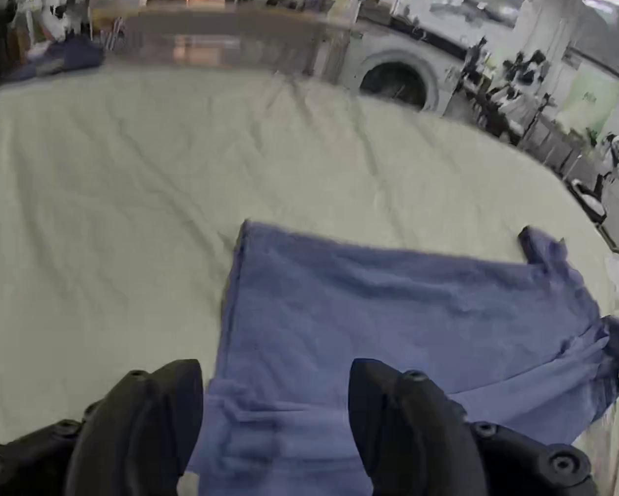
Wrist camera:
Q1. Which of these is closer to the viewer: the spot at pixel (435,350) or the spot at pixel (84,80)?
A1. The spot at pixel (435,350)

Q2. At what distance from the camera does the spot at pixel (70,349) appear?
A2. Around 14.8 cm

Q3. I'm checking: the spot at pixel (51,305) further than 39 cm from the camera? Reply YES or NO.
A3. NO

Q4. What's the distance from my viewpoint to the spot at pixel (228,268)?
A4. Around 23.9 cm

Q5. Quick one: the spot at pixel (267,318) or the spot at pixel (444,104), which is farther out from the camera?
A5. The spot at pixel (444,104)

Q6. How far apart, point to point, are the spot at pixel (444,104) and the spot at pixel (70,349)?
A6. Around 161.0 cm

